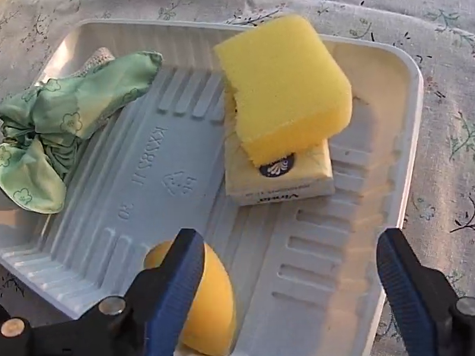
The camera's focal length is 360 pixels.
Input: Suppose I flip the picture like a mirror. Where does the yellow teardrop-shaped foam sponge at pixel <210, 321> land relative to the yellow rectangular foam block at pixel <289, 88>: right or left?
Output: right
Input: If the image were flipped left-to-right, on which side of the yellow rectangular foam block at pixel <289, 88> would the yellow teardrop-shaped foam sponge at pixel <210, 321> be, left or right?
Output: right
